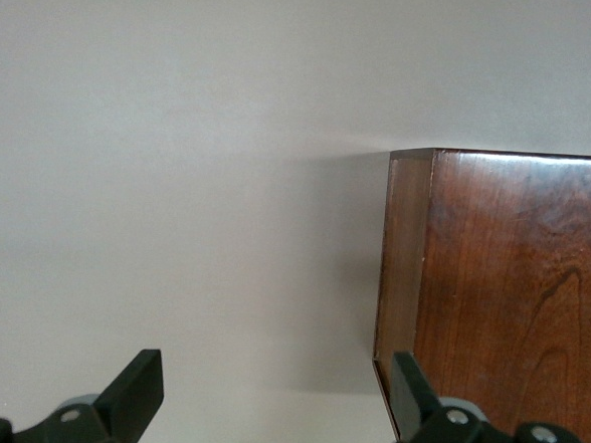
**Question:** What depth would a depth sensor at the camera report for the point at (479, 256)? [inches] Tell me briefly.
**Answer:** The camera depth at the point at (479, 256) is 15.7 in.

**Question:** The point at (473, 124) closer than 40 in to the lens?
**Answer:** yes

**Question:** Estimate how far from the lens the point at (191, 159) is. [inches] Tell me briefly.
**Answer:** The depth of the point at (191, 159) is 23.8 in.

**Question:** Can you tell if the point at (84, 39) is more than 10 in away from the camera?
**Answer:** yes

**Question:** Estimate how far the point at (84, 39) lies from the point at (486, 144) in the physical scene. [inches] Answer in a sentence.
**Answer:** The segment joining the point at (486, 144) and the point at (84, 39) has a length of 24.5 in.

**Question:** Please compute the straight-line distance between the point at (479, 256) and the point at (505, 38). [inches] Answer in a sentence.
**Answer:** The distance separating the point at (479, 256) and the point at (505, 38) is roughly 14.2 in.

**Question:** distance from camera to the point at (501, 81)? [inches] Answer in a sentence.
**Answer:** The image puts the point at (501, 81) at a depth of 22.4 in.

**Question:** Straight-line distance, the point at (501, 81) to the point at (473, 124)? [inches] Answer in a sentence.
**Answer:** Measured point to point, the point at (501, 81) and the point at (473, 124) are 2.8 in apart.

